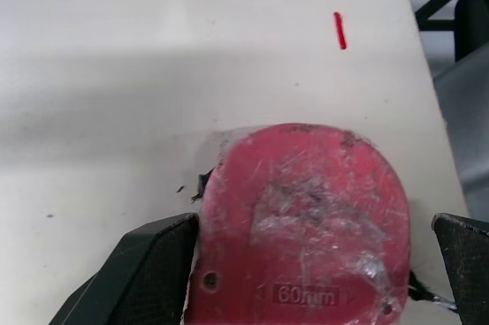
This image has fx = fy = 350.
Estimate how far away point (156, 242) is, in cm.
7.5
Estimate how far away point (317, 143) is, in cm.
9.5
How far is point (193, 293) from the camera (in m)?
0.08
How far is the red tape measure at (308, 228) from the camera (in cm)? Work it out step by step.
Real size ≈ 5.4 cm
Endpoints: (200, 225), (409, 231)
Size in the image = √((409 - 200)² + (231 - 225)²) = 209 px
Distance = focal length × real size / size in the image = 350 × 5.4 / 209 = 9.0 cm
